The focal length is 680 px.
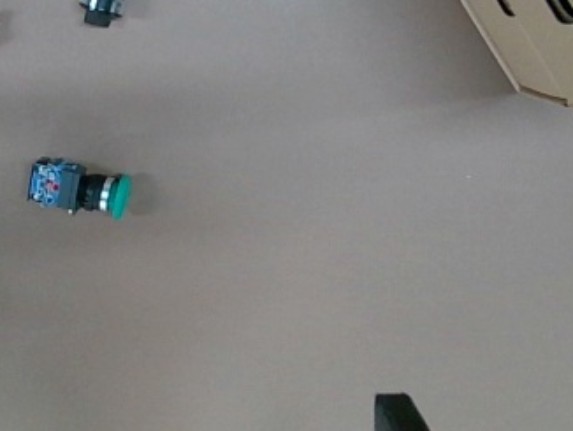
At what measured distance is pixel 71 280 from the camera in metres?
0.592

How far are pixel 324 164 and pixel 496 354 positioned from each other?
0.797 ft

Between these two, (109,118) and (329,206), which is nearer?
(109,118)

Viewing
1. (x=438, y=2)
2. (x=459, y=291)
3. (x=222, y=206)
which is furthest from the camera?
(x=459, y=291)

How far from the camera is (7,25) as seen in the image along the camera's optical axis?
0.518 metres

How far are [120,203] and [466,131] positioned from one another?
0.295m

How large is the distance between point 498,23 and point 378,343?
0.297 meters

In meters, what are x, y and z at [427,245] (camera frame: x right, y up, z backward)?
(0.122, -0.025, -0.613)

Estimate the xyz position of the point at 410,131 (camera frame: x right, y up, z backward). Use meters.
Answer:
(0.103, 0.072, -0.579)

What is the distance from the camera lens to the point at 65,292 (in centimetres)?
59.5

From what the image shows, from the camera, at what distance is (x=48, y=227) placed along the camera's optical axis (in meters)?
0.575

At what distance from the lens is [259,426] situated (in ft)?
2.149

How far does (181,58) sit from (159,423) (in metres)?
0.339

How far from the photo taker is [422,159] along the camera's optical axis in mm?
588

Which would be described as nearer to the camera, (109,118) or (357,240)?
(109,118)

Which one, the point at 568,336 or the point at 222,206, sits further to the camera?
the point at 568,336

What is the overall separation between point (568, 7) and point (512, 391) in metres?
0.392

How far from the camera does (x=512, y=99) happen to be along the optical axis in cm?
57.9

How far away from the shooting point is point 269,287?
0.612m

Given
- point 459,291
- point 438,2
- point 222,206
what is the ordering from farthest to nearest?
point 459,291
point 222,206
point 438,2

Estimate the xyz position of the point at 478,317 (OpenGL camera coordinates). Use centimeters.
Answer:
(17.1, -9.0, -64.0)

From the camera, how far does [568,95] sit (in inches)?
18.86

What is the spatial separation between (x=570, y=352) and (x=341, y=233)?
24.4 centimetres
